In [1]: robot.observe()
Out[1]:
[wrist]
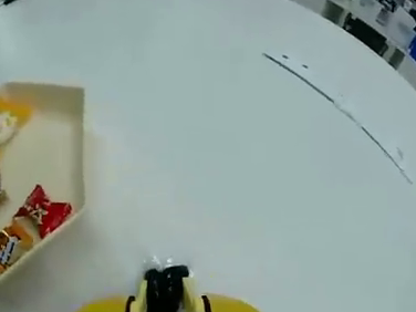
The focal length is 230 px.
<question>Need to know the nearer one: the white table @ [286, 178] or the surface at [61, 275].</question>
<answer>Closer: the surface at [61, 275]</answer>
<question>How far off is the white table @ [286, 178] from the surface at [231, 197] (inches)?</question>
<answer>About 2.2 in apart.</answer>
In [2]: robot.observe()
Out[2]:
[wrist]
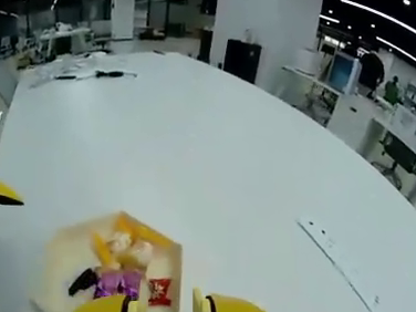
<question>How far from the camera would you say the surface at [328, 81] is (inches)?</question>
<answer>The surface at [328, 81] sits about 86.1 in away.</answer>
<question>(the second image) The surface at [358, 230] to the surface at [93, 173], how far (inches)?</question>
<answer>Roughly 25.1 in.</answer>
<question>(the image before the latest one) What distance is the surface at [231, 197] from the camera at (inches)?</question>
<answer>Its depth is about 6.9 in.</answer>
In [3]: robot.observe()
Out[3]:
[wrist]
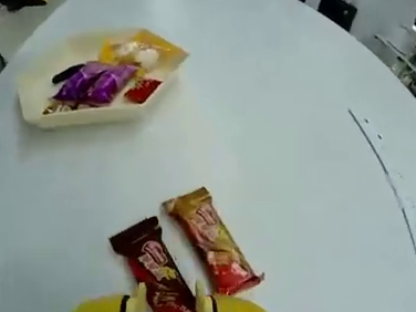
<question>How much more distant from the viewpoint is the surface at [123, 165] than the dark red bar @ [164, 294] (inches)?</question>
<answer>Estimated 2.6 in.</answer>
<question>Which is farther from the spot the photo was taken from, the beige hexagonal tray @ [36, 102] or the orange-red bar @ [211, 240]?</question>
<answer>The beige hexagonal tray is further away.</answer>
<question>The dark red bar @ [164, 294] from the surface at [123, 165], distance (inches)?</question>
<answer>approx 4.5 in</answer>
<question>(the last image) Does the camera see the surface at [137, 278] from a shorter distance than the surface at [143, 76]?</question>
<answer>Yes</answer>
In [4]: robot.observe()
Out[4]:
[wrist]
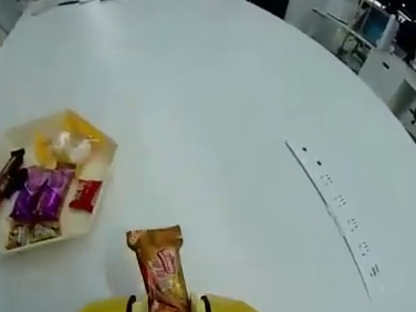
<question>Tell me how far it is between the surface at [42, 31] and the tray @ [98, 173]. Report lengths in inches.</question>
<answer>It's about 28.1 in.</answer>
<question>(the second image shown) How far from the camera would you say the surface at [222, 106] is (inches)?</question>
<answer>Its depth is about 35.2 in.</answer>
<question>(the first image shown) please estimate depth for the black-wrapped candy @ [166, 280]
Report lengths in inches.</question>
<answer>Close to 4.8 in.</answer>
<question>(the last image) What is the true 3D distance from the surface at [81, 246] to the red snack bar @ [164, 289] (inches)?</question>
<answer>About 6.0 in.</answer>
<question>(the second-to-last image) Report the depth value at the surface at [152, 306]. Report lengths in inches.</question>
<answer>It's 4.8 in away.</answer>
